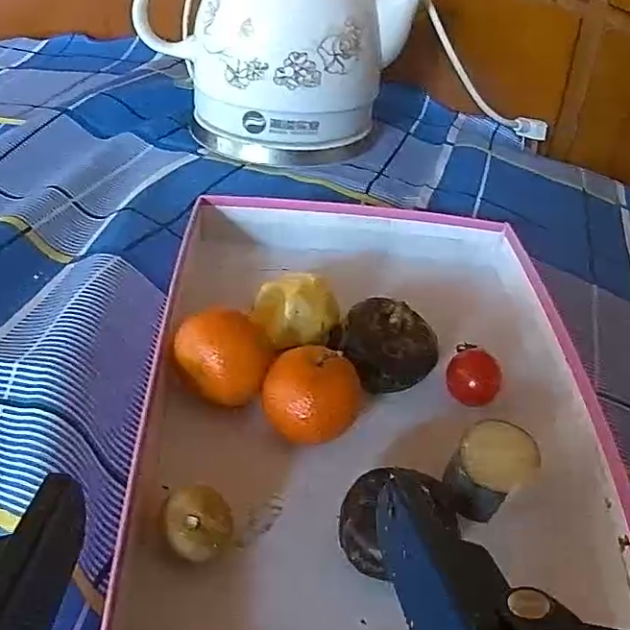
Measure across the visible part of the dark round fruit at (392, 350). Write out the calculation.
True span ≈ 4.5 cm
Edges: (362, 300), (413, 384)
Apparent span = √((413 − 362)² + (384 − 300)²) = 98 px
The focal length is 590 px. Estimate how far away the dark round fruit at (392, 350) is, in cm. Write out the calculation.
Depth = focal length × true span / apparent span = 590 × 4.5 / 98 = 27.1 cm
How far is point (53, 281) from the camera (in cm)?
32.2
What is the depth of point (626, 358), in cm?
29.3
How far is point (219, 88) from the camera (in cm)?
41.8
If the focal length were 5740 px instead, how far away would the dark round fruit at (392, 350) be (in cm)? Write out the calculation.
Depth = focal length × true span / apparent span = 5740 × 4.5 / 98 = 263.6 cm
